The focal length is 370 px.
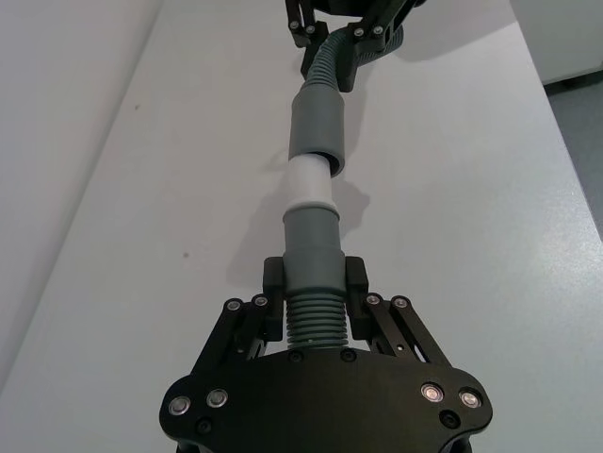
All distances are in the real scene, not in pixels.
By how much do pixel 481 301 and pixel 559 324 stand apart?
1.81 inches

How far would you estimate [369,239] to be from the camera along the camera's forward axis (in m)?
0.310

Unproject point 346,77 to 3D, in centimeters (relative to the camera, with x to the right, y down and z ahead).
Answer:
(2.5, -8.3, 20.4)

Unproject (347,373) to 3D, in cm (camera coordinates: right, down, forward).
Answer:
(1.4, 4.3, 10.9)

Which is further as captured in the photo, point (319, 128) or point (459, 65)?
point (459, 65)

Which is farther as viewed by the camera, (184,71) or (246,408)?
(184,71)

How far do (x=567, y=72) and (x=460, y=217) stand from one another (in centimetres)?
103.7

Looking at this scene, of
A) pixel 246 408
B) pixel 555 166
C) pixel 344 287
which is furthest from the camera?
pixel 555 166

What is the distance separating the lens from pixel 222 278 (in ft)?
1.122

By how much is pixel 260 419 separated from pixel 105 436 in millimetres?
246

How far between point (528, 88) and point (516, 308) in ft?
0.757

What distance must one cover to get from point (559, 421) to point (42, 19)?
0.687 meters

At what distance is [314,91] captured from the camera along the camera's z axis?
195 millimetres

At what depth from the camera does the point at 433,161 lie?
337 millimetres

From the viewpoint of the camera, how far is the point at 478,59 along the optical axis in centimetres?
39.8

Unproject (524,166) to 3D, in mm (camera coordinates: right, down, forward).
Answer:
(187, -51, 307)

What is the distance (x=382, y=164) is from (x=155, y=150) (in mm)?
307

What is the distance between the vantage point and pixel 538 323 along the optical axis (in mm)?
237

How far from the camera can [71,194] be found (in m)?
0.478

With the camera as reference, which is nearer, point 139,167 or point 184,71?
point 139,167

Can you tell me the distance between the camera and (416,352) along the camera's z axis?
13.3 cm

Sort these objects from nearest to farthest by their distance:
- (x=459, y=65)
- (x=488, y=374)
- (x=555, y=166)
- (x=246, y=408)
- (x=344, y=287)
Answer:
(x=246, y=408), (x=344, y=287), (x=488, y=374), (x=555, y=166), (x=459, y=65)

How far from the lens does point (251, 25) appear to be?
0.662m
